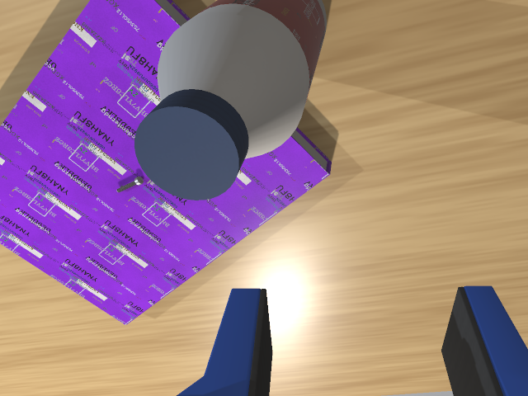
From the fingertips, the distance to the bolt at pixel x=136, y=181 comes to 25.2 centimeters.
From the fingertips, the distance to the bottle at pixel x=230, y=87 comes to 8.0 centimeters.
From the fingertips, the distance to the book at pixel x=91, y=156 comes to 27.1 centimeters.
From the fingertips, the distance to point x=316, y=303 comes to 30.3 centimeters.
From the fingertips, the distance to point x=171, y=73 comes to 10.0 centimeters.
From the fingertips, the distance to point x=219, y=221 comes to 24.4 centimeters.
